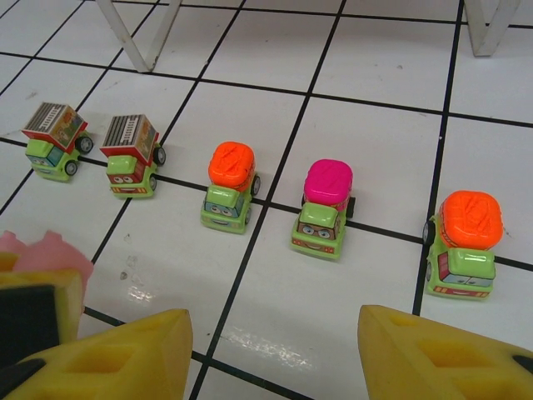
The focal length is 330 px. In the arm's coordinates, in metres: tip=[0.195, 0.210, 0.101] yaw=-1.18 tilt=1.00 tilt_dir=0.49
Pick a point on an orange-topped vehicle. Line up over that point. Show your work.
Orange-topped vehicle: pixel (226, 212)
Where the gripper would land: (302, 356)
Offset right in the image ≈ -0.038 m
Offset up in the image ≈ 0.077 m
Image right, in the arm's axes = (cos(yaw), sin(yaw)) = (cos(-1.18), sin(-1.18)) = (0.381, -0.925)
Image up, in the arm's axes = (-sin(yaw), cos(yaw)) = (0.925, 0.381)
Move = offset right · image right + offset up · image up = -0.038 · (0.381, -0.925) + 0.077 · (0.925, 0.381) = (0.057, 0.064) m
New position = tip + move = (0.195, 0.210) + (0.057, 0.064) = (0.252, 0.274) m
Distance to move = √(0.057² + 0.064²) = 0.086 m
Lined up already (within 0.02 m)? 0.086 ≥ 0.02, so no
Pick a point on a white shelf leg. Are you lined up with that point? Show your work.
White shelf leg: pixel (485, 37)
Where the gripper would land: (302, 356)
Offset right in the image ≈ 0.149 m
Offset up in the image ≈ 0.204 m
Image right, in the arm's axes = (cos(yaw), sin(yaw)) = (cos(-1.18), sin(-1.18)) = (0.381, -0.925)
Image up, in the arm's axes = (-sin(yaw), cos(yaw)) = (0.925, 0.381)
Move = offset right · image right + offset up · image up = 0.149 · (0.381, -0.925) + 0.204 · (0.925, 0.381) = (0.245, -0.060) m
New position = tip + move = (0.195, 0.210) + (0.245, -0.060) = (0.440, 0.150) m
Distance to move = √(0.245² + (-0.060)²) = 0.252 m
Lined up (within 0.02 m)? 0.252 ≥ 0.02, so no
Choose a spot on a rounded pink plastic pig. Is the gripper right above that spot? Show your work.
Rounded pink plastic pig: pixel (48, 254)
Where the gripper would land: (302, 356)
Offset right in the image ≈ -0.105 m
Offset up in the image ≈ 0.038 m
Image right, in the arm's axes = (cos(yaw), sin(yaw)) = (cos(-1.18), sin(-1.18)) = (0.381, -0.925)
Image up, in the arm's axes = (-sin(yaw), cos(yaw)) = (0.925, 0.381)
Move = offset right · image right + offset up · image up = -0.105 · (0.381, -0.925) + 0.038 · (0.925, 0.381) = (-0.005, 0.112) m
New position = tip + move = (0.195, 0.210) + (-0.005, 0.112) = (0.190, 0.322) m
Distance to move = √((-0.005)² + 0.112²) = 0.112 m
Lined up (within 0.02 m)? 0.112 ≥ 0.02, so no
